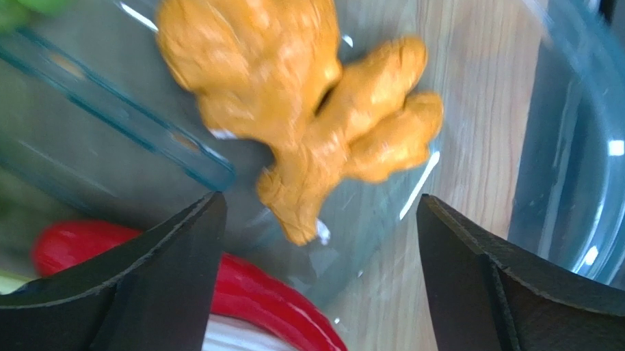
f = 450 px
### Measure the straight-line distance from point 324,266 to point 47,102. [centimetres]
Approximately 14.8 centimetres.

### What distance is point 47,102 from the camera at, in centimetres?
Approximately 17.8 centimetres.

### Which sits in front relative to the camera, point 291,130 or point 324,266?
Point 291,130.

### Does point 72,108 appear closer to the camera than point 489,129 in this picture? Reply YES or NO.
YES.

### Less than 40 centimetres from the camera: is that where point 116,5 is? Reply YES or NO.
YES.

### More than 7.3 centimetres between the camera and point 252,300? Reply YES or NO.
YES.

### Let me check the distance from point 252,300 to point 72,108. [centimetres]
Approximately 10.7 centimetres.

### I want to know how far point 116,5 is from point 489,129. [centimetres]
Approximately 18.4 centimetres.

